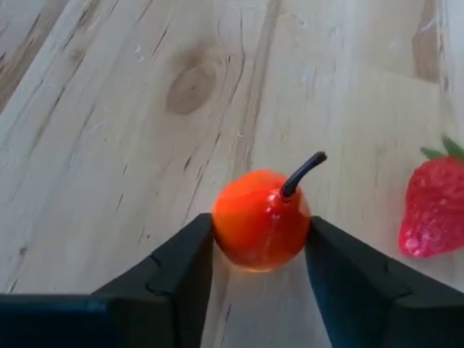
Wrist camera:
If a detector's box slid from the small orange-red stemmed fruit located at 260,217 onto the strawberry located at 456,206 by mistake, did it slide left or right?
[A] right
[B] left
A
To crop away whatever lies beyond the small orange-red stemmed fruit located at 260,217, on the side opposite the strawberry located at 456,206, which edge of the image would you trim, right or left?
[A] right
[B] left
B
